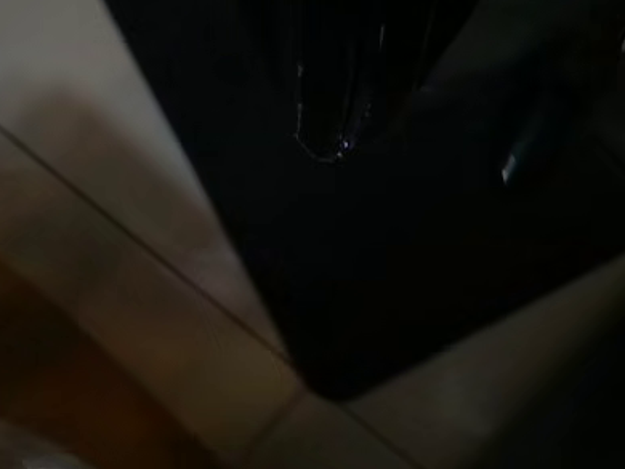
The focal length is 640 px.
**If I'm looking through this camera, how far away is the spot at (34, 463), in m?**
The spot at (34, 463) sits about 0.317 m away.

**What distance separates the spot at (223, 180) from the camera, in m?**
0.627 m.

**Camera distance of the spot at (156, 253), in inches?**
That's 24.8 in.

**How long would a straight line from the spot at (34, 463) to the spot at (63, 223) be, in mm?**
The distance is about 336 mm.

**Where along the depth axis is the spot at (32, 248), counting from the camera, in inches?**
About 24.0 in.

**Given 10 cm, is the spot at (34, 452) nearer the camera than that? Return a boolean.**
False

